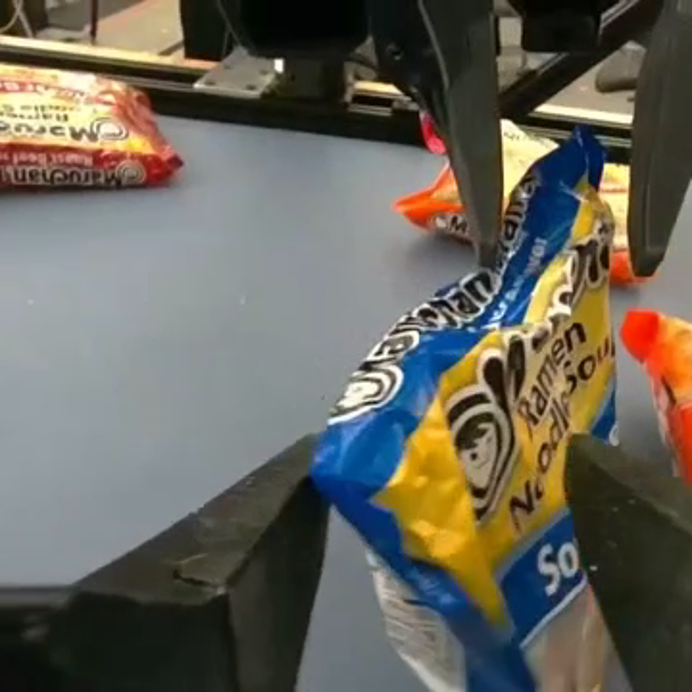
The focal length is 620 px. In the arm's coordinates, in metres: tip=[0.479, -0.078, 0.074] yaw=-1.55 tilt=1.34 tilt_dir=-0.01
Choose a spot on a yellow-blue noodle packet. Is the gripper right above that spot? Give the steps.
Yellow-blue noodle packet: at (479, 385)
Going straight down, the gripper lands at: (451, 460)
Error right in the image ≈ 0.001 m
Error up in the image ≈ -0.002 m
Image right, in the arm's axes = (cos(yaw), sin(yaw)) = (cos(-1.55), sin(-1.55)) = (0.021, -1.000)
Image up, in the arm's axes = (-sin(yaw), cos(yaw)) = (1.000, 0.021)
Move = error right × image right + error up × image up = 0.001 × (0.021, -1.000) + (-0.002) × (1.000, 0.021) = (-0.002, -0.001) m
New position = tip + move = (0.479, -0.078) + (-0.002, -0.001) = (0.477, -0.079) m
Length of the move = √((-0.002)² + (-0.001)²) = 0.002 m
Lined up (within 0.02 m)? 0.002 < 0.02, so yes
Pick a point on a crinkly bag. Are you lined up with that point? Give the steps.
Crinkly bag: at (6, 125)
Going straight down, the gripper lands at: (451, 460)
Error right in the image ≈ -0.212 m
Error up in the image ≈ 0.256 m
Image right, in the arm's axes = (cos(yaw), sin(yaw)) = (cos(-1.55), sin(-1.55)) = (0.021, -1.000)
Image up, in the arm's axes = (-sin(yaw), cos(yaw)) = (1.000, 0.021)
Move = error right × image right + error up × image up = -0.212 × (0.021, -1.000) + 0.256 × (1.000, 0.021) = (0.252, 0.217) m
New position = tip + move = (0.479, -0.078) + (0.252, 0.217) = (0.731, 0.139) m
Length of the move = √(0.252² + 0.217²) = 0.333 m
Lined up (within 0.02 m)? 0.333 ≥ 0.02, so no
